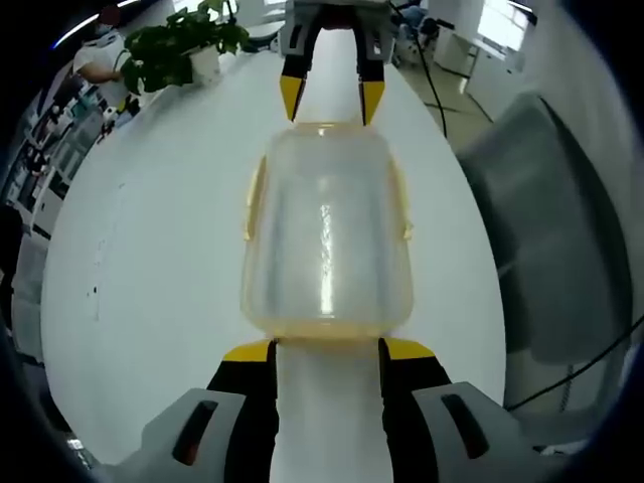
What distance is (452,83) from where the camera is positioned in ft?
6.650

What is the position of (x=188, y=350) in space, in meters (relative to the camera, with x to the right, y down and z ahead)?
(-0.147, 0.115, 0.169)

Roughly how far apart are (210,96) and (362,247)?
1.606 ft

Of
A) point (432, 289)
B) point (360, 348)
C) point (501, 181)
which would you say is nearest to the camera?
point (360, 348)

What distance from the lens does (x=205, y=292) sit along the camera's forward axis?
0.194 meters

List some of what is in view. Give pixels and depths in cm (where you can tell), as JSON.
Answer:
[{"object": "black cable", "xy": [429, 78]}, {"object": "grey chair", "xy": [543, 242]}, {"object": "clear plastic food container", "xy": [327, 231]}, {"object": "white table", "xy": [151, 252], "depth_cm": 21.1}, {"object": "potted plant", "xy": [181, 50]}]

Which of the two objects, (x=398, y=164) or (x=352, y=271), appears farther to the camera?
(x=398, y=164)

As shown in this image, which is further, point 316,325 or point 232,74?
point 232,74

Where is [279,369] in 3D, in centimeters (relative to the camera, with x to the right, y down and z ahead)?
(-4.4, 11.7, 16.7)

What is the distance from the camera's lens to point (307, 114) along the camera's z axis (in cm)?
30.0

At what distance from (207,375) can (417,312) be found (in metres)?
0.221

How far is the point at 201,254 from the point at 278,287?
3.97 inches

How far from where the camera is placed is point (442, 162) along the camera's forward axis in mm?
262

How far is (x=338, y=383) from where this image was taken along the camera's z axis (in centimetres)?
16.2

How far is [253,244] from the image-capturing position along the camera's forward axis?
21.2cm

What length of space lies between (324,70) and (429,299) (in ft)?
1.656

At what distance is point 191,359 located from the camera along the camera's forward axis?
16.5 cm

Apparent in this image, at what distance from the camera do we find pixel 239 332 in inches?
7.07
